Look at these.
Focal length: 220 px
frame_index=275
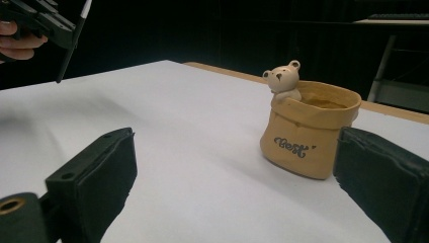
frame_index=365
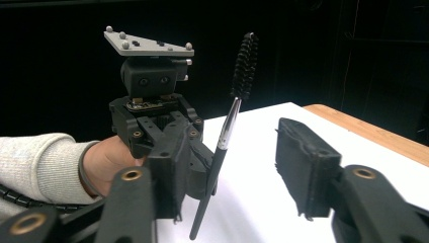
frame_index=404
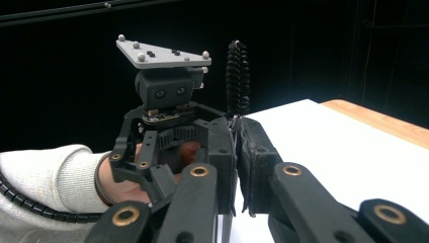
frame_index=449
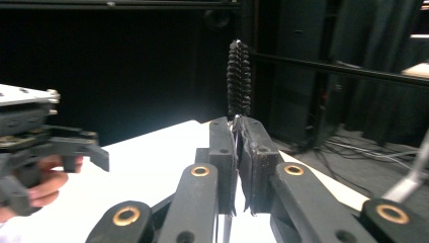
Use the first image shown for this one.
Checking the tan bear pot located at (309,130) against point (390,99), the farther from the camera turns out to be point (390,99).
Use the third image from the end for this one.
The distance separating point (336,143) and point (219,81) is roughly 0.857 m.
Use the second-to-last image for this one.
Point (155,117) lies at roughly 0.202 m from the camera.
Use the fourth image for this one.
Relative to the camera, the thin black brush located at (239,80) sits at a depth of 0.113 m.
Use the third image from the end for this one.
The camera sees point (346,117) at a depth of 0.560 m.
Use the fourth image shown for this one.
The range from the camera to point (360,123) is 1.932 m.
